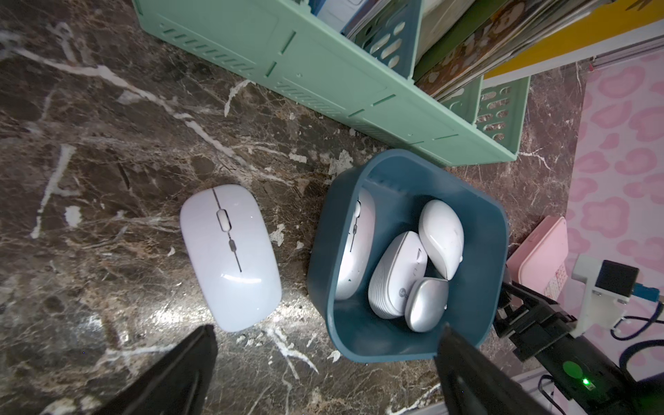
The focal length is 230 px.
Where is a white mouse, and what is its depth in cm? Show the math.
Position in the image: (224, 231)
Endpoints: (208, 189), (256, 322)
Size in pixels = sqrt((256 - 208)^2 + (322 - 189)^2) = 141 px
Actual size ≈ 10.7 cm
Depth = focal length * actual size / size in pixels = 230 * 10.7 / 141 = 17.5 cm
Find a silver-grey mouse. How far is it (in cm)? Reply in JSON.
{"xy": [427, 297], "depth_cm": 24.6}
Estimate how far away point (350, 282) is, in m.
0.220
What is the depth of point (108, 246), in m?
0.156
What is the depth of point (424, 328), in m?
0.247
